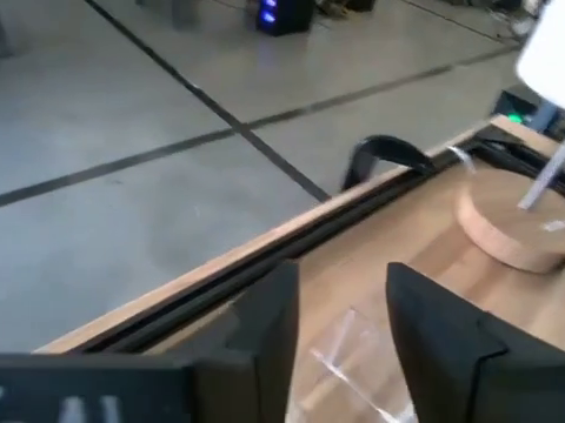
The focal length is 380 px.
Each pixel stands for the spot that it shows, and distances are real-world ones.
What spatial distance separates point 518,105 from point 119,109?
6.422 feet

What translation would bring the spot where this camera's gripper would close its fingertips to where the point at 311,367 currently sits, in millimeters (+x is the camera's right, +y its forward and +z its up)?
(2, 176, -97)

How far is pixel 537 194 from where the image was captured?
394 mm

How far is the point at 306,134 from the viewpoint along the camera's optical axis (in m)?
2.170

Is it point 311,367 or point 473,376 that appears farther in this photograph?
point 311,367

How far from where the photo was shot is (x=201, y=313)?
1.008 ft

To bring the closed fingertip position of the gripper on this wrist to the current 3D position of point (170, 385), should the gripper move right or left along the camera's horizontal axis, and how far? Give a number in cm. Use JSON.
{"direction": "left", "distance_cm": 3.0}

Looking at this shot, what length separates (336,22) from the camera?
3.812 meters

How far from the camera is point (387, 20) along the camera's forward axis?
4.132 m

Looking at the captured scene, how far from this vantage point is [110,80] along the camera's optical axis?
7.679ft

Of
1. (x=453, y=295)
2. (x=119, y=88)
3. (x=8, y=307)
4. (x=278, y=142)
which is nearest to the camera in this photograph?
(x=453, y=295)

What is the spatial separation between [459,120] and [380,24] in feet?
6.560

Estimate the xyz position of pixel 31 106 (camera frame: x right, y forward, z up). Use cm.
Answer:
(-126.2, 203.2, 53.1)

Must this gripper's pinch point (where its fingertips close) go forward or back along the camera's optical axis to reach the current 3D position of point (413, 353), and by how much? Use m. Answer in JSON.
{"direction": "back", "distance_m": 0.024}

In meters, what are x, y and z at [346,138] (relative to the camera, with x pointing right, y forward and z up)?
(0.374, 2.188, 0.424)

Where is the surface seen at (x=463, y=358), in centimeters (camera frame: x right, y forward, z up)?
(3.1, 6.3, -2.5)

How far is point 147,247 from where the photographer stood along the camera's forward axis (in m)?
1.439

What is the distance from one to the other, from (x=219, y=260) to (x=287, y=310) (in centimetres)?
27.5

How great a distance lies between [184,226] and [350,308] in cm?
128.9

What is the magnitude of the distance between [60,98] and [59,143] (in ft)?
1.452

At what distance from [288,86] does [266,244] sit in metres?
2.413

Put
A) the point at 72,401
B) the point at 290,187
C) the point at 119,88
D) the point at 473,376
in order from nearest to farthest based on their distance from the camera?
1. the point at 72,401
2. the point at 473,376
3. the point at 290,187
4. the point at 119,88

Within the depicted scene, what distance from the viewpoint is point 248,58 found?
287.0cm

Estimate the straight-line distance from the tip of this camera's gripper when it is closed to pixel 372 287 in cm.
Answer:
25.1

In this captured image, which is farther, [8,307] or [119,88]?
[119,88]

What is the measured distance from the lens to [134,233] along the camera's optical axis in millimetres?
1487

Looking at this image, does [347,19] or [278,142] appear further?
[347,19]
